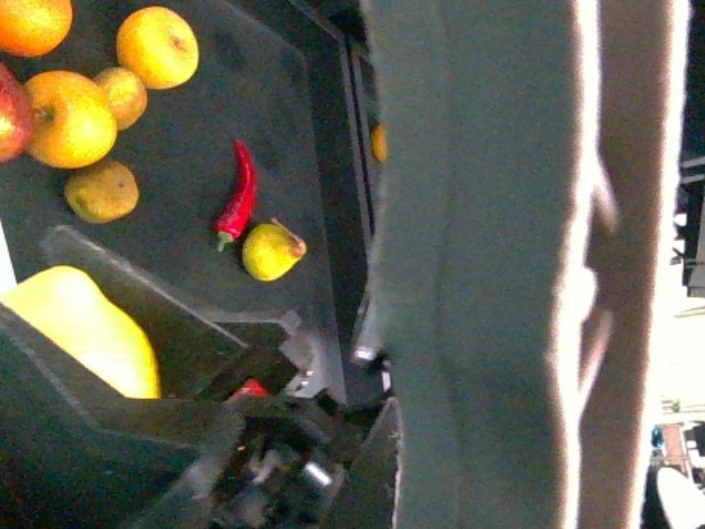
If I drew a straight line from the red chilli @ x=241, y=198 to the small yellow-green pear @ x=270, y=247, how long would it be (cm)? Round it. Write numbers in words.
Answer: Seven centimetres.
From where this photo was taken, how far away is the red chilli @ x=241, y=198 (cm)? Round it. Write numbers in words.
Answer: Seventy-five centimetres.
Who's farther from the camera here, the small yellow-green pear @ x=270, y=247 or the spot at pixel x=169, y=86?
Answer: The small yellow-green pear @ x=270, y=247.
